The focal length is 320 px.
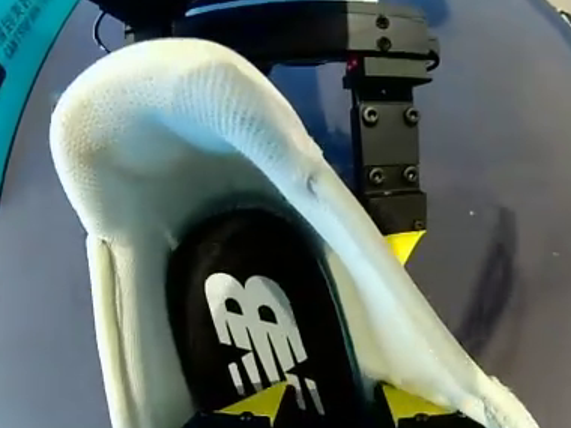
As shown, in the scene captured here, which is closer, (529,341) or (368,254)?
(368,254)

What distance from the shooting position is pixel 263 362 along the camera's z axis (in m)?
0.101

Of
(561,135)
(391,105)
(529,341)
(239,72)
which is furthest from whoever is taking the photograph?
(561,135)

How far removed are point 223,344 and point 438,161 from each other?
146 mm

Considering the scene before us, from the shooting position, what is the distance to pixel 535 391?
0.112 meters

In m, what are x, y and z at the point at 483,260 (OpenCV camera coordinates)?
(0.102, 0.022, 0.142)

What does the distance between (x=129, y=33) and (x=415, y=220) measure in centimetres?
11.8

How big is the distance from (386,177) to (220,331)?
0.075 meters

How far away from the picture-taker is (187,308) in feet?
0.335

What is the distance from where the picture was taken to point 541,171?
0.518 ft

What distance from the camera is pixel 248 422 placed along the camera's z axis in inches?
2.87

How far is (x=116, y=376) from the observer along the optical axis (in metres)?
0.064

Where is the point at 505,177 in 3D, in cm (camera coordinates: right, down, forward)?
(13.0, -2.7, 15.8)

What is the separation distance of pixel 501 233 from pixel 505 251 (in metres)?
0.011

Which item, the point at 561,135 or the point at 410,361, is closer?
the point at 410,361

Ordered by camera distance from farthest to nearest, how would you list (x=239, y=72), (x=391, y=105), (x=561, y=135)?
1. (x=561, y=135)
2. (x=391, y=105)
3. (x=239, y=72)

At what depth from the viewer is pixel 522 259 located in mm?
139

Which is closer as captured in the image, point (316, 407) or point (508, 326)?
point (316, 407)

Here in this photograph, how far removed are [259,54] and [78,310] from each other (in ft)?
0.541

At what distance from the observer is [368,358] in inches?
3.46

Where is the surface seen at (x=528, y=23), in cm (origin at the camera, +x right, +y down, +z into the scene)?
(24.4, -22.6, 22.4)

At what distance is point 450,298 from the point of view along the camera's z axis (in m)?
0.137
